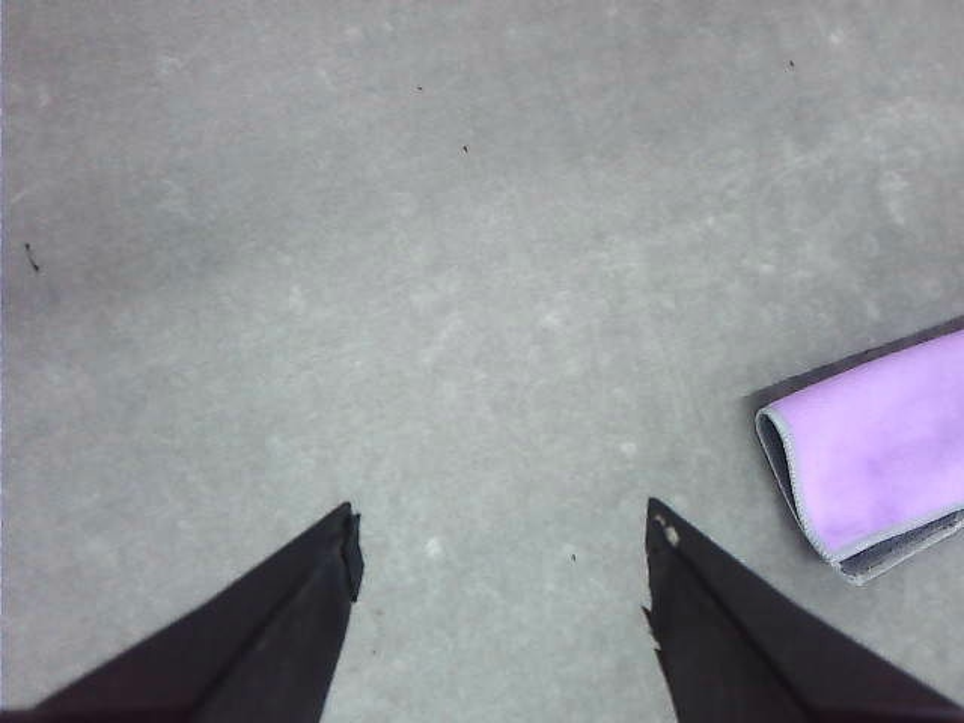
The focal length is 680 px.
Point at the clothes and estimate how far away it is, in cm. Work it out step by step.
Position in the image: (881, 451)
Endpoints: (853, 367), (928, 546)
Size in the image = sqrt((928 - 853)^2 + (546 - 367)^2) = 194 px
Real size: about 12.3 cm
Depth = focal length * real size / size in the image = 680 * 12.3 / 194 = 43.1 cm
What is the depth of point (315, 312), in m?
0.380
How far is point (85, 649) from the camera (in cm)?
34.1
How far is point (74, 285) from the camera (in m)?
0.359
